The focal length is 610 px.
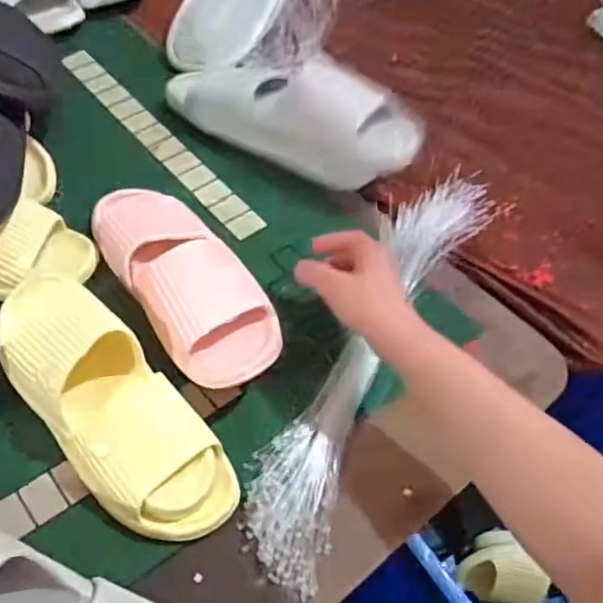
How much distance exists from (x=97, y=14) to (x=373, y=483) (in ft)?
2.47

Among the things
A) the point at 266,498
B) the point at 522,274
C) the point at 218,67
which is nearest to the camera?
the point at 266,498

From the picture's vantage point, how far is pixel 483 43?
2.974ft

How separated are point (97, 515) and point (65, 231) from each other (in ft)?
0.97

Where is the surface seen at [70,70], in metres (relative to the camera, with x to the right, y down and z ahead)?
(-0.305, -0.298, 0.799)

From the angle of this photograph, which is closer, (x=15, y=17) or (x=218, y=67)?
(x=15, y=17)

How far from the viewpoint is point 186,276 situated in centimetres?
51.3

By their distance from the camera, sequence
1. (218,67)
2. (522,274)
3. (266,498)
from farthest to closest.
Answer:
(218,67), (522,274), (266,498)

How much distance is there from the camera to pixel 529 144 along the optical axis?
0.81 meters

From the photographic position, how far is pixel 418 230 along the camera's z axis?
26.68 inches

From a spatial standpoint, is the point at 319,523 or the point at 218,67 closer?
the point at 319,523

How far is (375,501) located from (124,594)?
0.23 m

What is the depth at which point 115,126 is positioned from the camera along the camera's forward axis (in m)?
0.74

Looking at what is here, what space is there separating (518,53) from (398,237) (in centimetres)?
38.8

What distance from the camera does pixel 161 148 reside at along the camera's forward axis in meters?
0.73

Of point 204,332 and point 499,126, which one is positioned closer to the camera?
point 204,332

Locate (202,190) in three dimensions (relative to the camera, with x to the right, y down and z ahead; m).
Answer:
(-0.117, -0.124, 0.706)

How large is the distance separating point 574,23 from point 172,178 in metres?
0.63

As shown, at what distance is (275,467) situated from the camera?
503 millimetres

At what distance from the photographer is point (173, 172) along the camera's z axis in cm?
71.2

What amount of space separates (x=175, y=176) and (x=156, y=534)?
41.7 cm

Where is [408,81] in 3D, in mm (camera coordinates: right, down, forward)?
(132, -282, 871)

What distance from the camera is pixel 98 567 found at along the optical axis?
0.43 meters
